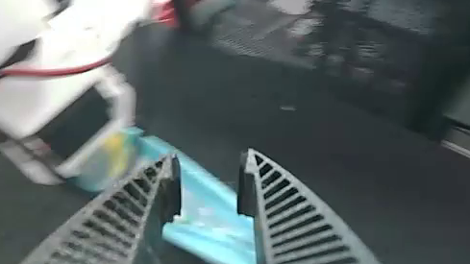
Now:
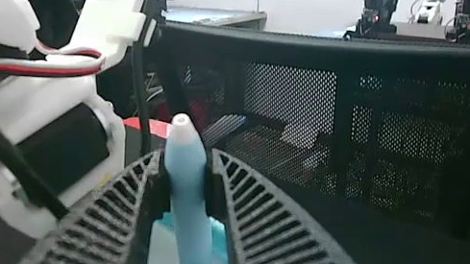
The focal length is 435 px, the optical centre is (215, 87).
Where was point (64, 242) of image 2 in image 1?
on the gripper
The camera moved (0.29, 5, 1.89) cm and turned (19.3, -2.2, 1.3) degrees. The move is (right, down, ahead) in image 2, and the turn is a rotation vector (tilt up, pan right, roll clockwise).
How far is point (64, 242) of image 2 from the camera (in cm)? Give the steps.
Match in image 1: it moves with the camera, so can't triangulate
Depth by eye: about 8.8 cm
